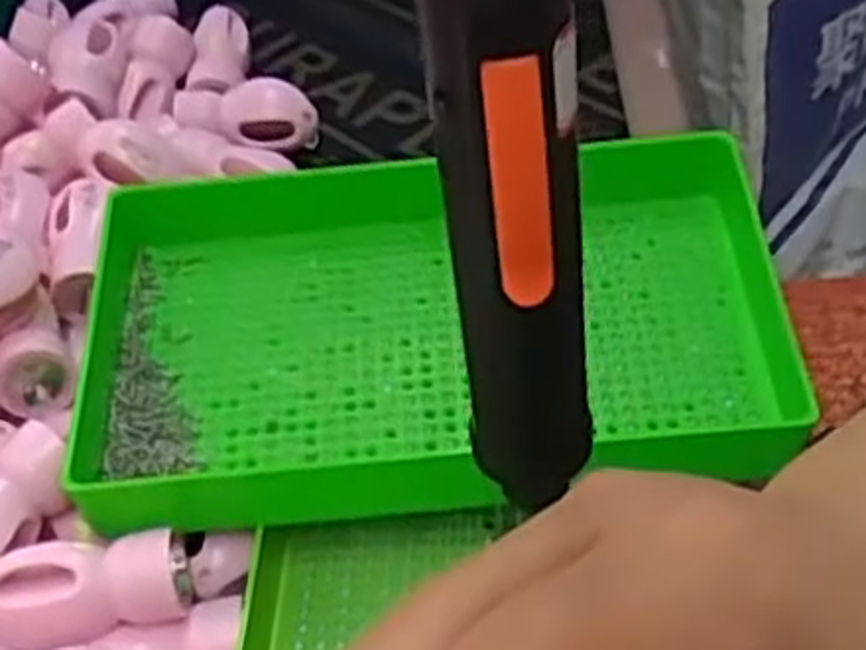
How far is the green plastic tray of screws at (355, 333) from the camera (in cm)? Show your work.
Endpoints: (77, 380), (789, 309)
True size ~ 26.0 cm
Apparent size = sqrt((789 - 77)**2 + (380 - 309)**2) = 716 px
Focal length ~ 1230 px
Distance = focal length * true size / apparent size = 1230 * 26.0 / 716 = 44.7 cm
